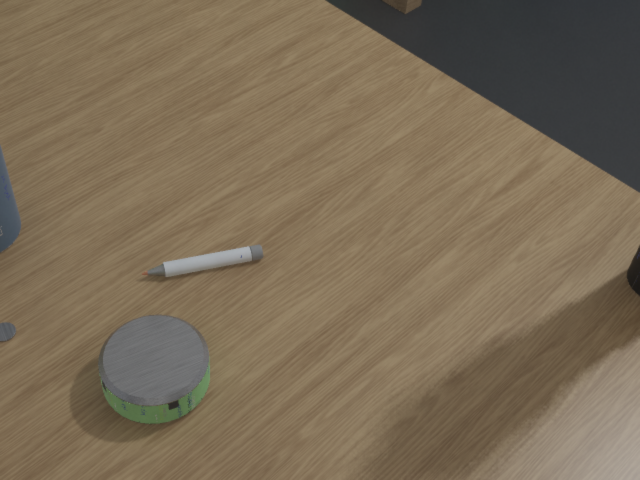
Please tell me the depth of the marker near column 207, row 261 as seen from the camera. Approx. 801mm
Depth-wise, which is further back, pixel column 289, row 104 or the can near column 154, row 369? Pixel column 289, row 104
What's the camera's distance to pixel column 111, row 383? Approx. 685mm
